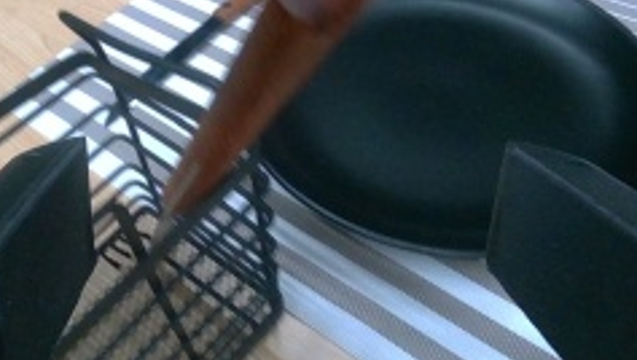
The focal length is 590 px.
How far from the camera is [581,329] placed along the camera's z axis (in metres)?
0.087

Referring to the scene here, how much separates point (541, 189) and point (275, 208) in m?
0.209

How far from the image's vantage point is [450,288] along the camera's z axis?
26.9 cm

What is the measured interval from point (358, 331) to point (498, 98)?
151 mm

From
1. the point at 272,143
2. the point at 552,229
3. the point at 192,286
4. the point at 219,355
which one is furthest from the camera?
the point at 272,143

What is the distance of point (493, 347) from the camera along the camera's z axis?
0.254m

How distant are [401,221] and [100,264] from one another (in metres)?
0.141

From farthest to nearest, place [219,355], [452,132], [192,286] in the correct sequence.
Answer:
[452,132], [192,286], [219,355]

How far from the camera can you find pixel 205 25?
0.376 meters

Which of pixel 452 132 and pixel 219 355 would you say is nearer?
pixel 219 355

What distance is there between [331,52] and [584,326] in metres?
0.279

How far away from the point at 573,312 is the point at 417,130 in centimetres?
23.0

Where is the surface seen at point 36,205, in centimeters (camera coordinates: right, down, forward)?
(-3.7, 0.3, 7.3)

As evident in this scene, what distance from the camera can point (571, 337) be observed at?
8.9 centimetres

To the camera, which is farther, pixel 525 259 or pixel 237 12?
pixel 237 12

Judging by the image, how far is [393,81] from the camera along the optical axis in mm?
334

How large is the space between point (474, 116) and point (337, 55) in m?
0.085

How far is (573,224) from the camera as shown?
3.39 inches

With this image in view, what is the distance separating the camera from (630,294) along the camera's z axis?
3.04 inches

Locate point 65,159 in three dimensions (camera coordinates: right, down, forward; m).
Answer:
(-0.038, -0.003, 0.083)

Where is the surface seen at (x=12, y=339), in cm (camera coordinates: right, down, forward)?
(-3.7, 2.0, 6.7)

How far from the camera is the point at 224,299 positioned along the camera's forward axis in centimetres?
25.6

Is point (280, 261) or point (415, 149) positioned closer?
point (280, 261)
